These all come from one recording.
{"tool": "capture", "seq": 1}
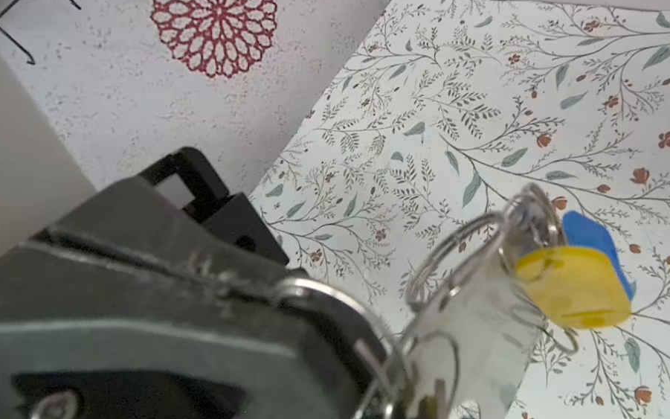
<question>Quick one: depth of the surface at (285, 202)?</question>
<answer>0.697 m</answer>
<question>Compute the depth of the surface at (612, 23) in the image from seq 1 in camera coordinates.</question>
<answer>0.477 m</answer>
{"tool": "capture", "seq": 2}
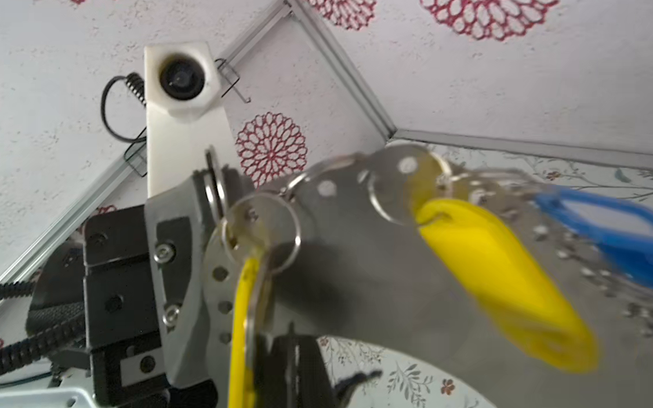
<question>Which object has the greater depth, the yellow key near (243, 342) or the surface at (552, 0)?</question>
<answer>The surface at (552, 0)</answer>
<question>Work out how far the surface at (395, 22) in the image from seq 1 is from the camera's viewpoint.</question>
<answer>0.745 m</answer>
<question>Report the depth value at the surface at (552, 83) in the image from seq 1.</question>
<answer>0.497 m</answer>
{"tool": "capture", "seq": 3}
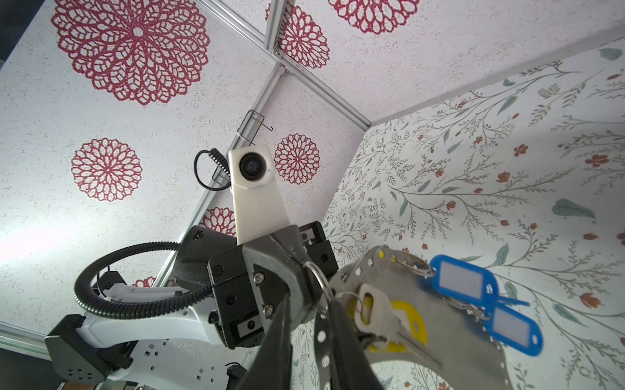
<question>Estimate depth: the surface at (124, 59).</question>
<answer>0.625 m</answer>
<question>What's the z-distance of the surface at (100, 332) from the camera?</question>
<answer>0.288 m</answer>
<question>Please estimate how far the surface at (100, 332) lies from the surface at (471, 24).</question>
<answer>0.715 m</answer>
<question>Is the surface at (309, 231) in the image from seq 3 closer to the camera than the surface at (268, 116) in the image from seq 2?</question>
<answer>Yes</answer>
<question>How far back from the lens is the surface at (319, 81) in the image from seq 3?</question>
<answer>0.763 m</answer>
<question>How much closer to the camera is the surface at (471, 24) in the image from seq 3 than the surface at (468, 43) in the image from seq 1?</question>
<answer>0.242 m</answer>
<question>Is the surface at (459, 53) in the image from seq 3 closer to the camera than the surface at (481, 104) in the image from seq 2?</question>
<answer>Yes</answer>
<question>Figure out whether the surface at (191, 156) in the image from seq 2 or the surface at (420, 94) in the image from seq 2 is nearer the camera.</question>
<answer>The surface at (191, 156) in the image from seq 2</answer>
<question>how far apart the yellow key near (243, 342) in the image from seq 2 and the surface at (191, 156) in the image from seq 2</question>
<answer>0.122 m</answer>
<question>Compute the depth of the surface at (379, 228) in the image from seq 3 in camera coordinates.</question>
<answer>0.470 m</answer>
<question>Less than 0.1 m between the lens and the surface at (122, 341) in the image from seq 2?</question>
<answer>No</answer>
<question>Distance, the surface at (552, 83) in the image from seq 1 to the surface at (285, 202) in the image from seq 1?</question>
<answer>0.374 m</answer>
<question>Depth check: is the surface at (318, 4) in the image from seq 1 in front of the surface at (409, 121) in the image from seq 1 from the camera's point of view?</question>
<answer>No</answer>
